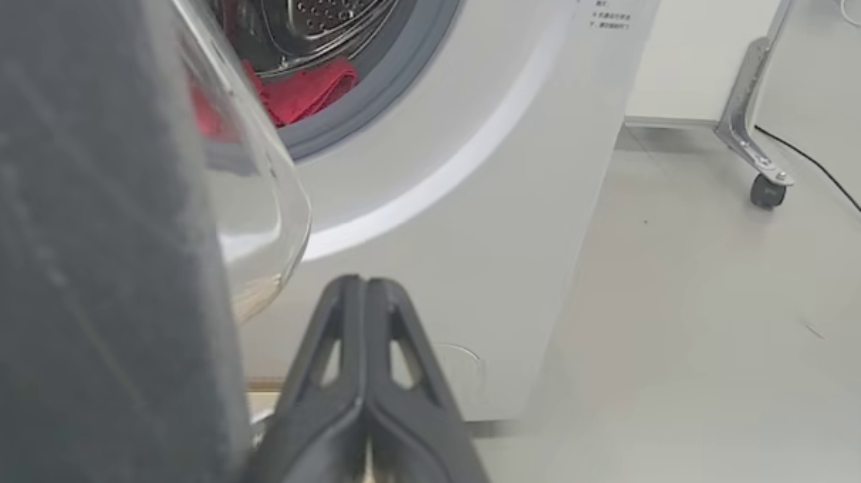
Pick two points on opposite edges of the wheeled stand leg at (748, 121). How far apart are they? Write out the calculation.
Real size ≈ 22.7 cm
Edge pixels: (740, 69), (762, 208)
Size in pixels = √((762 - 740)² + (208 - 69)²) = 141 px
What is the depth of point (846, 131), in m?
1.282
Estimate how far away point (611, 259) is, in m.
0.890
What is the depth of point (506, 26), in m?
0.410
